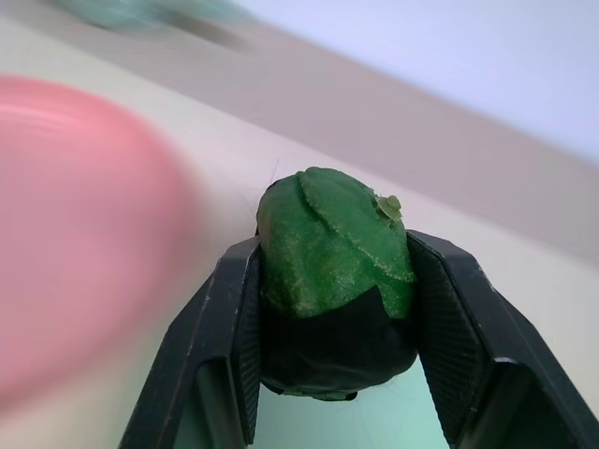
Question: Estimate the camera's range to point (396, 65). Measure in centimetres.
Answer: About 41.1 cm.

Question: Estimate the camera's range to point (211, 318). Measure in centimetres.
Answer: About 6.3 cm.

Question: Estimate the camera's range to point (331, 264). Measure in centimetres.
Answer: About 7.2 cm.

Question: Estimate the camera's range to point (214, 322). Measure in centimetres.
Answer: About 6.2 cm.

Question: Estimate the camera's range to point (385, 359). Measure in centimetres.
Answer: About 7.2 cm.

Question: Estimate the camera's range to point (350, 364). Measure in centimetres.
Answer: About 7.1 cm.

